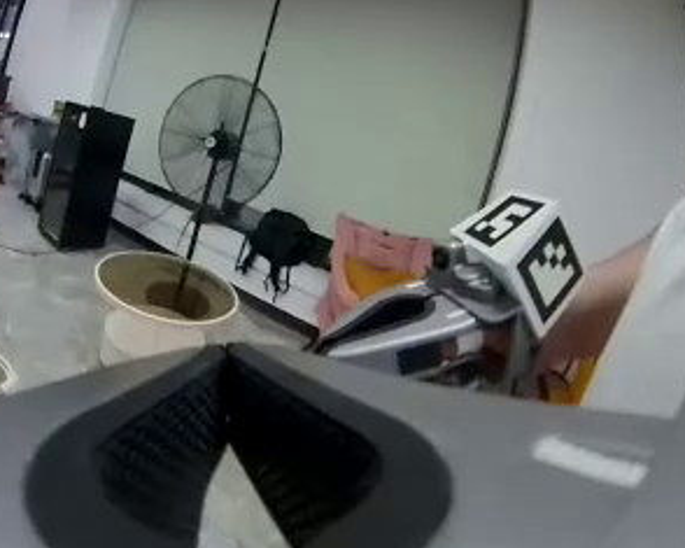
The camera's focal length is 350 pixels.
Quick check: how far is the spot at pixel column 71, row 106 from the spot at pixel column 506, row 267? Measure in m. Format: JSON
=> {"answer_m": 2.62}
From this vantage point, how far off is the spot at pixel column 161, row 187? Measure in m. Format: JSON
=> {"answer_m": 2.79}
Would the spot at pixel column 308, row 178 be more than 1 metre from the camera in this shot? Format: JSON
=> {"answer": true}
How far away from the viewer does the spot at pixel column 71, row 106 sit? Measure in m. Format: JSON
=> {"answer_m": 1.68}
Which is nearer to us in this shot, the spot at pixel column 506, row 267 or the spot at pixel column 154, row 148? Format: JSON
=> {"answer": "spot at pixel column 506, row 267"}
